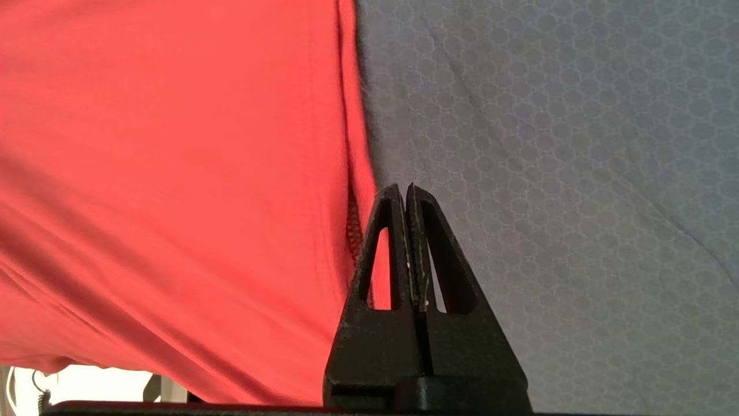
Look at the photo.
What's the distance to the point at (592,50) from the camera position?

14.8 cm

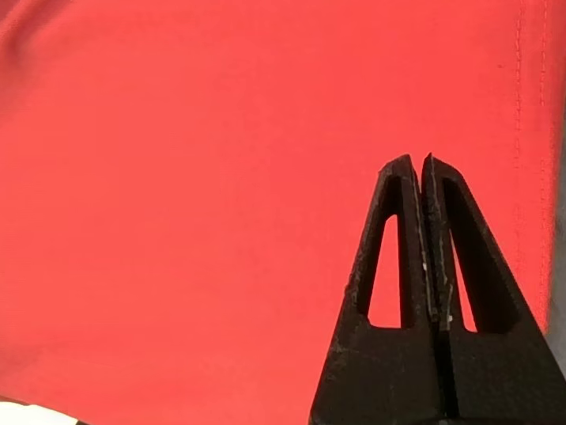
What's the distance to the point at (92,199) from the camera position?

25.5 cm

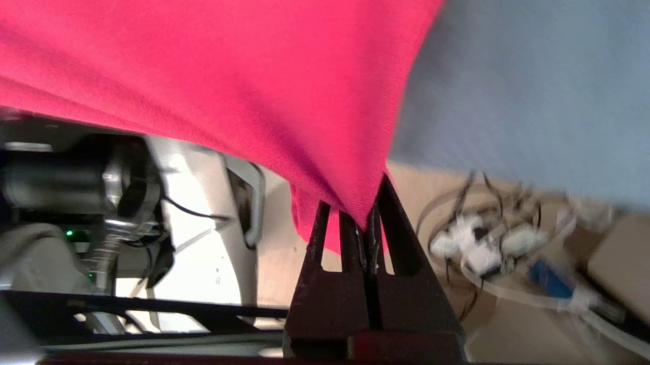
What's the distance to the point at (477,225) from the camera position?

100.1 cm

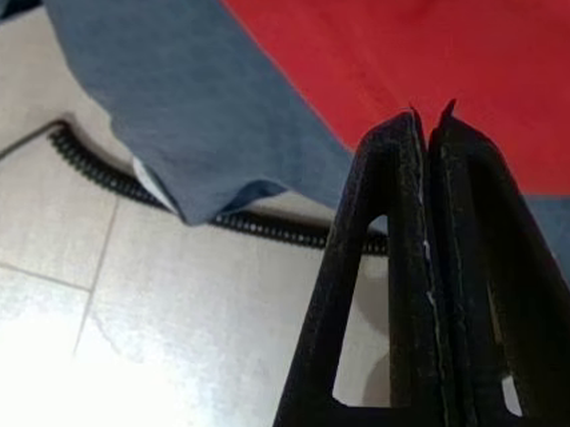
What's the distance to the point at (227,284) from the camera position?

81.0 cm

